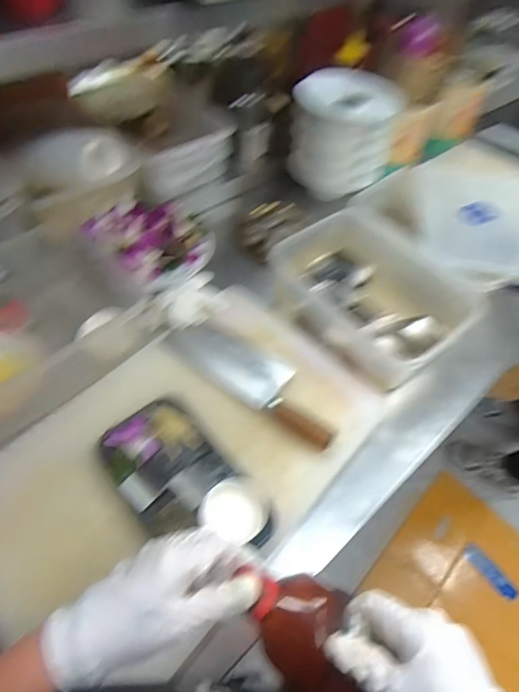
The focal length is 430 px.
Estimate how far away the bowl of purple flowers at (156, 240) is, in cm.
73.6
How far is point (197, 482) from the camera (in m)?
0.523
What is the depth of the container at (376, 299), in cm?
74.7
